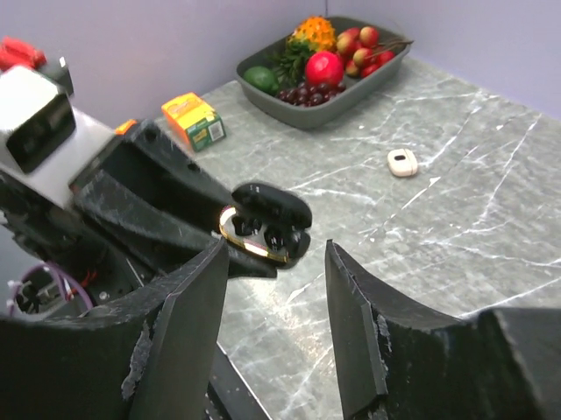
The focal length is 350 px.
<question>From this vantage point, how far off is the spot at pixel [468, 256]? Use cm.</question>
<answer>48 centimetres</answer>
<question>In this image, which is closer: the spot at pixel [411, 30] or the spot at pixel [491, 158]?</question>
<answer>the spot at pixel [491, 158]</answer>
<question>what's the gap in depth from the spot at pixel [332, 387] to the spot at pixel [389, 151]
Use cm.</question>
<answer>23 centimetres</answer>
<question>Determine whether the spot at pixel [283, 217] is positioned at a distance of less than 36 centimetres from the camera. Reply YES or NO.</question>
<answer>YES</answer>
